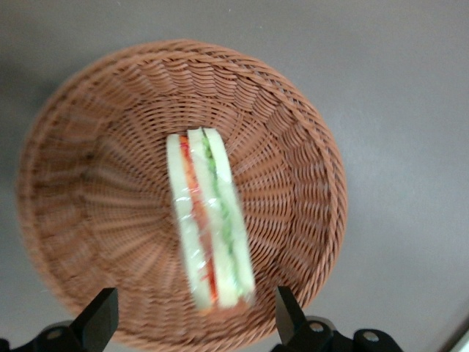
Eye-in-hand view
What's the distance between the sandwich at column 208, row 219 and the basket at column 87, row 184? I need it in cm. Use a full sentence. The direct distance between the sandwich at column 208, row 219 and the basket at column 87, row 184 works out to 14.9 cm.
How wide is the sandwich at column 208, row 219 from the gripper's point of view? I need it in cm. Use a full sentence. The sandwich at column 208, row 219 is roughly 5.0 cm across.
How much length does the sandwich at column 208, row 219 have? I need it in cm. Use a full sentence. The longest side of the sandwich at column 208, row 219 is approximately 14.5 cm.
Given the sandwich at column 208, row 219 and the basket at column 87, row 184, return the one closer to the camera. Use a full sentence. Between the sandwich at column 208, row 219 and the basket at column 87, row 184, the one that comes first in depth is the sandwich.
